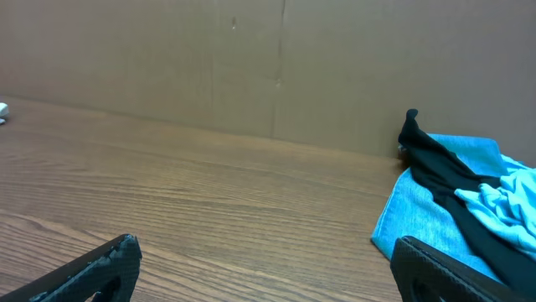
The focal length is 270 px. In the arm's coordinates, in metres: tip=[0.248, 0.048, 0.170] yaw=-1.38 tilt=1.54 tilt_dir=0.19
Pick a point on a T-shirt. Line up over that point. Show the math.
T-shirt: pixel (507, 205)
Spot straight below the gripper: below the picture
Gap right in the picture: about 0.352 m
Gap up in the picture: about 0.237 m
Picture right, in the arm's axes = (cos(yaw), sin(yaw)) = (cos(-1.38), sin(-1.38)) = (0.190, -0.982)
Picture up, in the arm's axes = (-sin(yaw), cos(yaw)) = (0.982, 0.190)
Move = gap right * picture right + gap up * picture up = 0.352 * (0.190, -0.982) + 0.237 * (0.982, 0.190) = (0.300, -0.301) m
Target = tip + move = (0.248, 0.048) + (0.300, -0.301) = (0.548, -0.253) m
Distance to move = sqrt(0.300^2 + (-0.301)^2) = 0.425 m
Lined up to begin with (within 0.02 m)? 0.425 >= 0.02, so no
